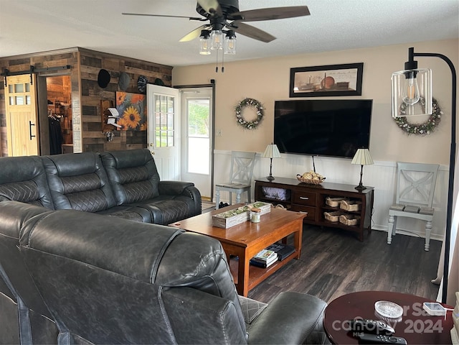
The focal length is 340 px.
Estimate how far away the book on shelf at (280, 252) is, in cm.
344.0
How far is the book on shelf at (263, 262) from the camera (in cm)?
310.2
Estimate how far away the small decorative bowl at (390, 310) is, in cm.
147.1
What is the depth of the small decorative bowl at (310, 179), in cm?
473.0
